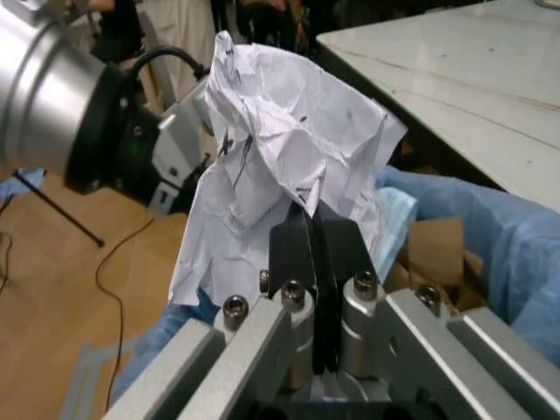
camera depth of the crumpled white paper seen at (280,149) - 13.0 cm
measured depth of the point at (95,385) - 101.8 cm
closer one (the point at (41,361), the point at (384,75)) - The point at (384,75)
closer: the point at (545,136) or the point at (420,73) - The point at (545,136)
the point at (104,245) distance from viewpoint - 153.7 cm
